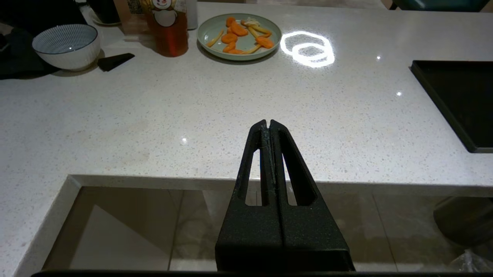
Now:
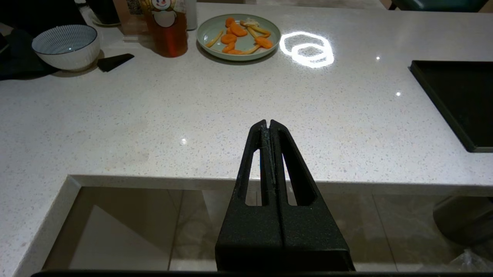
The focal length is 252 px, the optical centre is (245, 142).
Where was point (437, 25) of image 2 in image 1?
[438, 25]
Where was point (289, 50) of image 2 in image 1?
[290, 49]
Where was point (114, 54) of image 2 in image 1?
[114, 53]
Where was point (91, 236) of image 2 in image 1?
[91, 235]
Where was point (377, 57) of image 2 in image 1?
[378, 57]
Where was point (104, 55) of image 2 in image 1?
[105, 55]
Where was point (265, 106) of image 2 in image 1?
[265, 106]
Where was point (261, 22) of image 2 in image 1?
[262, 22]
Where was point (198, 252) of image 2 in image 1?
[198, 252]
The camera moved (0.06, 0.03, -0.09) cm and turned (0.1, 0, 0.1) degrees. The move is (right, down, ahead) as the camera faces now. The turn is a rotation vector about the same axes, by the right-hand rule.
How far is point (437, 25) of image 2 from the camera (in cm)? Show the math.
In image 1: (438, 25)
Lens distortion: small
With the camera's turn undone = (438, 25) rotated by (-0.1, 0, -0.1) degrees = (438, 25)
Shift in x = 438 - 437 = 1 px, too small to triangulate
Estimated depth ~ 70.1 cm
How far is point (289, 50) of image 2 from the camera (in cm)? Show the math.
In image 1: (290, 49)
Lens distortion: small
With the camera's turn undone = (290, 49) rotated by (-0.1, 0, -0.1) degrees = (290, 49)
Shift in x = 290 - 289 = 1 px, too small to triangulate
Estimated depth ~ 59.6 cm
